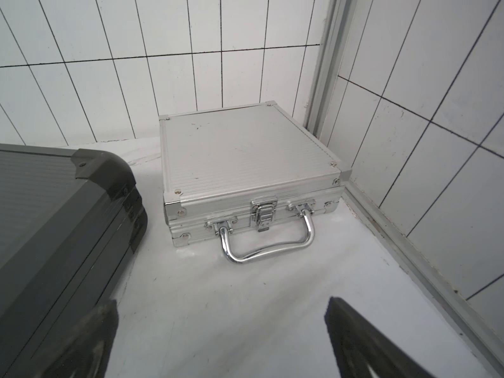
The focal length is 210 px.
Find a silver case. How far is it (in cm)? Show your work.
Location: (246, 158)
Endpoints: (163, 182), (337, 157)
Span in the image = √((337 - 163)² + (182 - 157)²) = 176 px
Actual span ≈ 21.6 cm
Depth = focal length · actual span / span in the image = 210 · 21.6 / 176 = 25.8 cm
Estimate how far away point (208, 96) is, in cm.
43.3
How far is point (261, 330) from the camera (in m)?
0.185
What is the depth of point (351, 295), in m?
0.207
